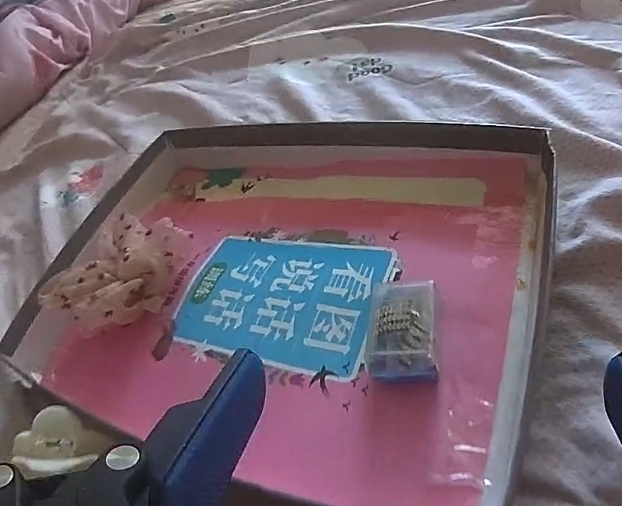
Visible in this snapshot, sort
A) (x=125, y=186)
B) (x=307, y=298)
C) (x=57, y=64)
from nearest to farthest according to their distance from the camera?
(x=307, y=298)
(x=125, y=186)
(x=57, y=64)

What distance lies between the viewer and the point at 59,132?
1.851 feet

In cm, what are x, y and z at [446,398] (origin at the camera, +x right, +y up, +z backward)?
(5.8, -6.6, -20.5)

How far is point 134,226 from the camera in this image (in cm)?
32.5

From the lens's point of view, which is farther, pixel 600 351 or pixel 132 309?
pixel 132 309

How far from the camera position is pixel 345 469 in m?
0.20

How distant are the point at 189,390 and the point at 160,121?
0.34m

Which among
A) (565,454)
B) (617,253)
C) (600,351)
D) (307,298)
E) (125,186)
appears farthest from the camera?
(125,186)

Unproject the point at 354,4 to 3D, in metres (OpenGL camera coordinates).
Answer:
(0.043, 0.318, -0.569)

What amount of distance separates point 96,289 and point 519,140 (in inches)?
11.13

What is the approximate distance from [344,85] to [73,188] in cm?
28.6

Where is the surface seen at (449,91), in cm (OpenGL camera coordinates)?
(11.2, 13.6, -38.2)

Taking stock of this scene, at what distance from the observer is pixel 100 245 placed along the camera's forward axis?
1.066ft

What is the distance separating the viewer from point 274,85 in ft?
1.56

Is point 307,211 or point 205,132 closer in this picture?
point 307,211

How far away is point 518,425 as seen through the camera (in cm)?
16.3

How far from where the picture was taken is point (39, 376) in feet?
0.94

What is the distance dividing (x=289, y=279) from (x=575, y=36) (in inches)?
14.53

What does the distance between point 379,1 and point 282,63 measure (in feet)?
0.54

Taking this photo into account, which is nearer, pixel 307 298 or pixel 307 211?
pixel 307 298

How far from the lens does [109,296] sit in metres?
0.26

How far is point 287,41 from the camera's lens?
1.756ft

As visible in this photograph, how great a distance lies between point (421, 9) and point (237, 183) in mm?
329
